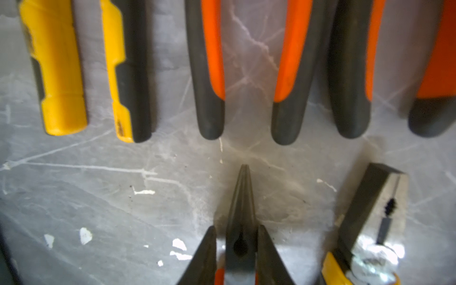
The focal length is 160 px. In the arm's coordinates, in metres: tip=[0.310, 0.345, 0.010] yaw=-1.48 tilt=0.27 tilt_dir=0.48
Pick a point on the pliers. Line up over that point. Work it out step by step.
Pliers: at (358, 14)
Spot straight below the gripper: (233, 234)
Gap right in the picture ≈ 0.044 m
Gap up in the picture ≈ 0.099 m
Picture right, in the arm's axes = (cos(yaw), sin(yaw)) = (cos(-1.48), sin(-1.48)) = (0.091, -0.996)
Picture up, in the arm's axes = (-sin(yaw), cos(yaw)) = (0.996, 0.091)
Move = gap right × picture right + gap up × picture up = 0.044 × (0.091, -0.996) + 0.099 × (0.996, 0.091) = (0.103, -0.035) m
New position = tip + move = (0.310, 0.345) + (0.103, -0.035) = (0.413, 0.310) m
Distance to move = √(0.103² + (-0.035)²) = 0.109 m
Already lined up (within 0.02 m)? 0.109 ≥ 0.02, so no
